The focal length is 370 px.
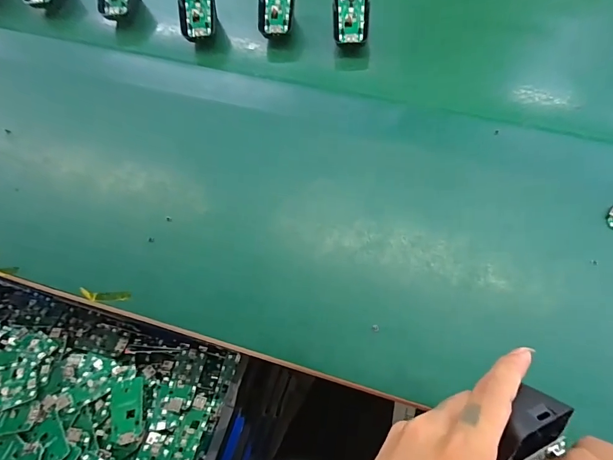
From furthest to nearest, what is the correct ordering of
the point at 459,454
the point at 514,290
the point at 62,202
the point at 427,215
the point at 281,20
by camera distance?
the point at 281,20 > the point at 62,202 > the point at 427,215 > the point at 514,290 > the point at 459,454

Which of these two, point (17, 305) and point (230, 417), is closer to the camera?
point (230, 417)

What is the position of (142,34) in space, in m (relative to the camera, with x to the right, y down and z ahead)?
(-0.222, -0.267, 0.549)

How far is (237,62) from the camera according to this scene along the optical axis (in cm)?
48.7

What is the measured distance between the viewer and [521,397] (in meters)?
0.192

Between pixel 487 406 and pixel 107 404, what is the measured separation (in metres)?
0.387

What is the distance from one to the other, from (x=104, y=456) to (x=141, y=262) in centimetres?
19.3

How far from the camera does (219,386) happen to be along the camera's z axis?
0.412 m

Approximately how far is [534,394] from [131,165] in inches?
16.65

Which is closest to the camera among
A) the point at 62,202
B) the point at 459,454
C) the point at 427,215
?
the point at 459,454

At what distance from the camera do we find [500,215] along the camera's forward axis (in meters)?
0.353

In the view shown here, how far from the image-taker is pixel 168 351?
1.434 feet

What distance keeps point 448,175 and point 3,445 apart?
52.8 cm

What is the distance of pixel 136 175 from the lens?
420 millimetres

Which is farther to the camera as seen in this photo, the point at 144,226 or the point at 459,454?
the point at 144,226

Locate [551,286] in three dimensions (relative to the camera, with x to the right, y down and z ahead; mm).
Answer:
(219, 51, 314)

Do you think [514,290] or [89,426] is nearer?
[514,290]

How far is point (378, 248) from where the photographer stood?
35.2 centimetres

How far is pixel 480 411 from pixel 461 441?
2.0 centimetres

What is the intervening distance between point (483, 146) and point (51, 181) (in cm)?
46.6

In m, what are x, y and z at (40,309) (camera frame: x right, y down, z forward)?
(-0.317, 0.097, 0.477)

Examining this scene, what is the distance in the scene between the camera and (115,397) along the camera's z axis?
407mm

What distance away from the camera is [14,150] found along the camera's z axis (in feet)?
1.497
